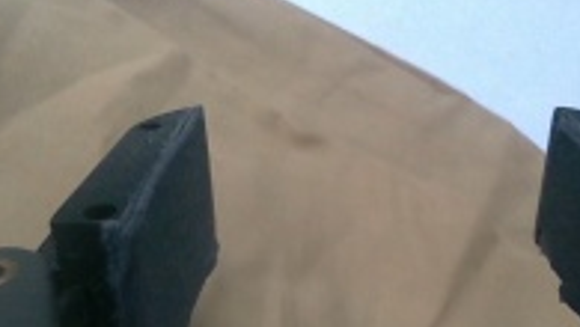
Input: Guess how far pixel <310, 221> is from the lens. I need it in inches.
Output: 6.8 in
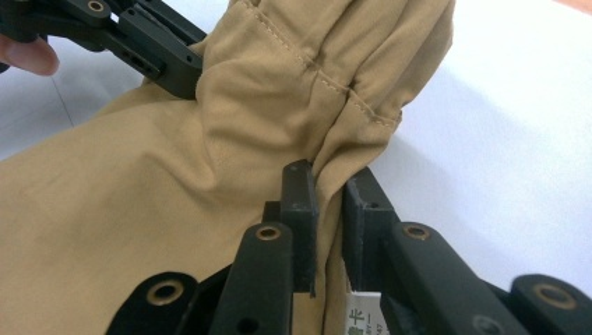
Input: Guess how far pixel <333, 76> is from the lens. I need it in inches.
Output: 3.5 in
